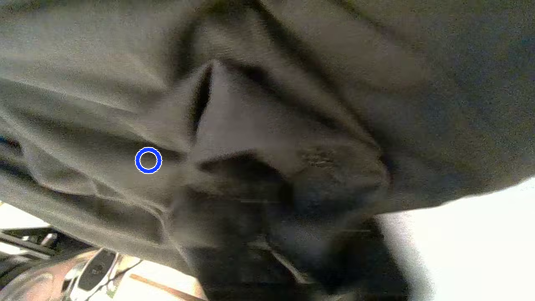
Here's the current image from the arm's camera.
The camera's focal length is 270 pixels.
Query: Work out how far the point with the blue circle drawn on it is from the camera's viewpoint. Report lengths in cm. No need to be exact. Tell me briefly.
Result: Close to 11 centimeters.
